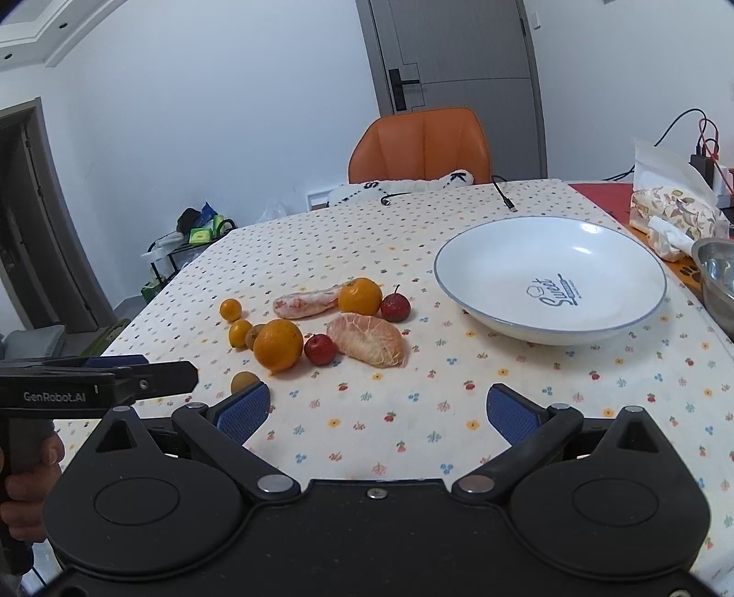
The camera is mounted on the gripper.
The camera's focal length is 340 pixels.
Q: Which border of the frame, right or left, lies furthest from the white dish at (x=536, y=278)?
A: Left
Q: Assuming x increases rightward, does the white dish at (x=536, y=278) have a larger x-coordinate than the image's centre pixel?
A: Yes
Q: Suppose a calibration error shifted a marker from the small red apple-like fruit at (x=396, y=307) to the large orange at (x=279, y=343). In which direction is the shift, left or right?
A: Left
